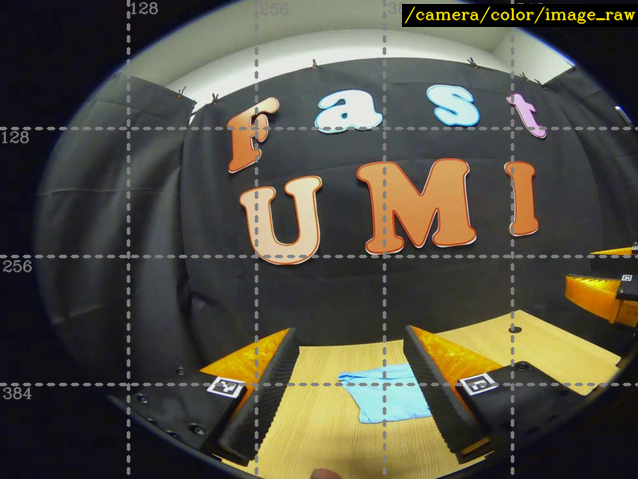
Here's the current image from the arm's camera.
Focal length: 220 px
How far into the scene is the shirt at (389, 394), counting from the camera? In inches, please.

14.6in

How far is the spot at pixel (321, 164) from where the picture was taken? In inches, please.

26.5in

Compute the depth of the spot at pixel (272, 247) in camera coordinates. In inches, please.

28.7in

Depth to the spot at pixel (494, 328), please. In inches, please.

19.9in

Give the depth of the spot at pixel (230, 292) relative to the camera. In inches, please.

30.1in

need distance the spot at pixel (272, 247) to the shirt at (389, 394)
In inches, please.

24.7in

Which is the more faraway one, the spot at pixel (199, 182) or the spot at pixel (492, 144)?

the spot at pixel (199, 182)

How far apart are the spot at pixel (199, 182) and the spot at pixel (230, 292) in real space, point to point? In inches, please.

21.0in

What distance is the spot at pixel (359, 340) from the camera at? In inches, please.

27.1in

